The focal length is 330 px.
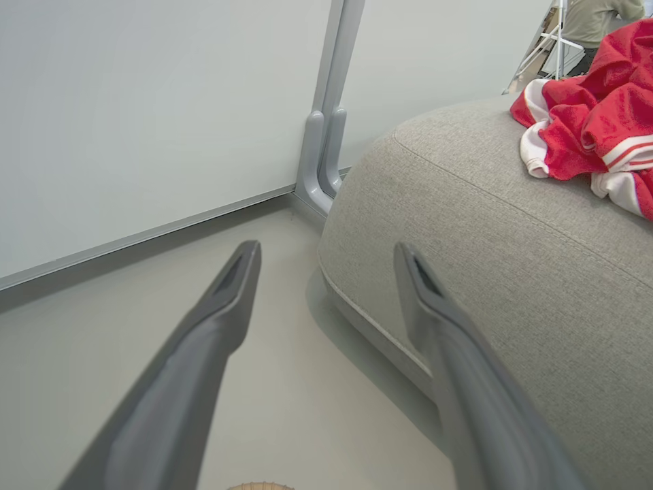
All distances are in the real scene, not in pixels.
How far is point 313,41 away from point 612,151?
0.446 meters

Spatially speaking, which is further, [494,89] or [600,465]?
[494,89]

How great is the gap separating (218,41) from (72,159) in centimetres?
23.7

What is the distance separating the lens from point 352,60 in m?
0.620

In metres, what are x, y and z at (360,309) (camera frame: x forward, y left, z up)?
(0.451, -0.047, -0.086)

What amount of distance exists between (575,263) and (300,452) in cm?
36.8

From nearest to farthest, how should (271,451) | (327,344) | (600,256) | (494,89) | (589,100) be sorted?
(600,256), (589,100), (271,451), (327,344), (494,89)

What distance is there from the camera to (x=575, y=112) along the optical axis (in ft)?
1.057

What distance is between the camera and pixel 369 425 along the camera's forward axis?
459 mm

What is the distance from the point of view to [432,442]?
1.516 ft

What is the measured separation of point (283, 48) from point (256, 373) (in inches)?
19.26

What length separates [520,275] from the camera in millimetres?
301

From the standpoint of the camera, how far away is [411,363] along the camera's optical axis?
427 millimetres

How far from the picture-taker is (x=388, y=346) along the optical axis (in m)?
0.447

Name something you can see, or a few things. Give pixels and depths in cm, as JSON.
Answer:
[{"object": "clothing", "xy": [630, 122], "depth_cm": 28.6}, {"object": "grey post", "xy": [320, 156], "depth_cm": 72.4}]

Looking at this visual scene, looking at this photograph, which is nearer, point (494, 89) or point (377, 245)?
point (377, 245)

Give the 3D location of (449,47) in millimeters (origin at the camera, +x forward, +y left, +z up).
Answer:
(814, -311, 497)

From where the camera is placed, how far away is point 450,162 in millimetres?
346
